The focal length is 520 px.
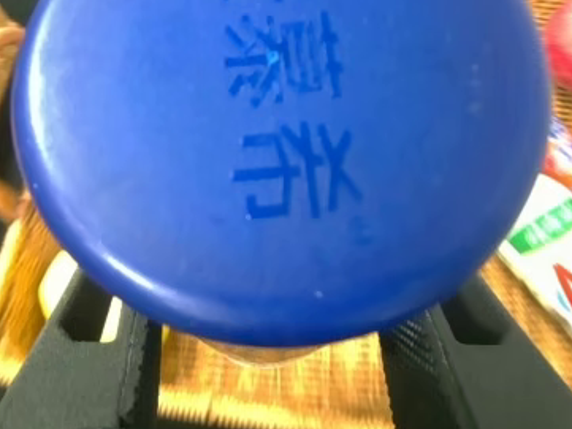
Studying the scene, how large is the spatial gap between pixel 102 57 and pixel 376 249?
0.043 metres

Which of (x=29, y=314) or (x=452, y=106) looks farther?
(x=29, y=314)

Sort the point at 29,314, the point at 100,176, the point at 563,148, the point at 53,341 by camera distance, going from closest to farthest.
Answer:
the point at 100,176, the point at 53,341, the point at 29,314, the point at 563,148

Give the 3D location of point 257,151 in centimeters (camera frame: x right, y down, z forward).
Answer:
(-0.4, -0.8, 6.4)

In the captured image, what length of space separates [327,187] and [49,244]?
277mm

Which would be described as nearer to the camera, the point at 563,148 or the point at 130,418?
the point at 130,418

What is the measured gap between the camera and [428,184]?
64 mm

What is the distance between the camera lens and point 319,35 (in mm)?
67

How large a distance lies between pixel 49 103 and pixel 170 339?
0.280 meters

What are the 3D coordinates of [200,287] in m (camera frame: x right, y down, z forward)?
(-0.010, 0.009, 0.060)

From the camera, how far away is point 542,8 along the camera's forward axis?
377 millimetres

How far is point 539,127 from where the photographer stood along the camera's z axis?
0.070 m

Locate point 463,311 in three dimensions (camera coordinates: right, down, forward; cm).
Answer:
(3.1, 1.7, 9.7)

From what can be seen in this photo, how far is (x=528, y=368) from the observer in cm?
8.8

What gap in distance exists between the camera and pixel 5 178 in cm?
37.6

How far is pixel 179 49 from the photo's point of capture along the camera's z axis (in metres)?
0.066

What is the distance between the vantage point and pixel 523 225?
29.8 cm

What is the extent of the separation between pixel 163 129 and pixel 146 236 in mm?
14

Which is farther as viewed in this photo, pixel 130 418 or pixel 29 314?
pixel 29 314

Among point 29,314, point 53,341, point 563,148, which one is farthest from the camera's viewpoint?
point 563,148

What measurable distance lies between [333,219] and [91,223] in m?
0.029

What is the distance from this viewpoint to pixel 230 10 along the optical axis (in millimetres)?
67
